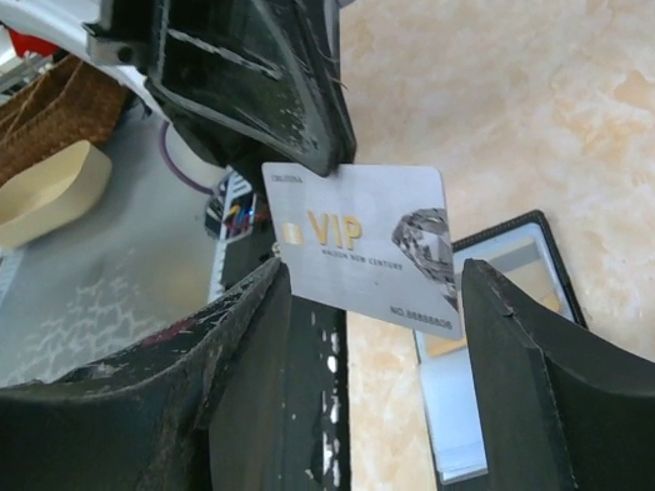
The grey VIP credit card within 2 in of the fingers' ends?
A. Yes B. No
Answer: A. Yes
